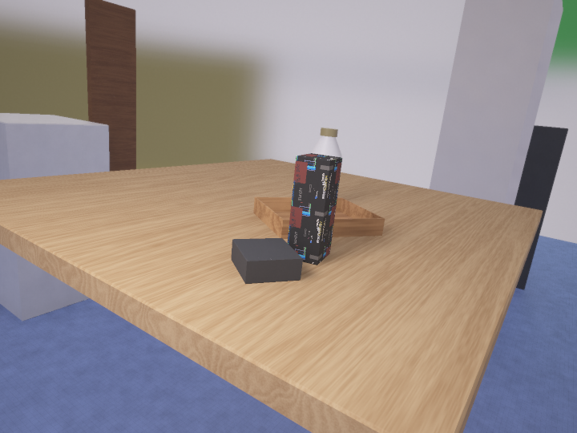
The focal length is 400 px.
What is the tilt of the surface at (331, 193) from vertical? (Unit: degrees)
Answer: 0°
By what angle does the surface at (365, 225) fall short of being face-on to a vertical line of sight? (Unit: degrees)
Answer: 90°
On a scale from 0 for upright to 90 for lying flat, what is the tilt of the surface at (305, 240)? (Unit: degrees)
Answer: 0°
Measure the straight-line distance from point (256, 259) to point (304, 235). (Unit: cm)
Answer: 9 cm
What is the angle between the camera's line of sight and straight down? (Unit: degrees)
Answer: 75°
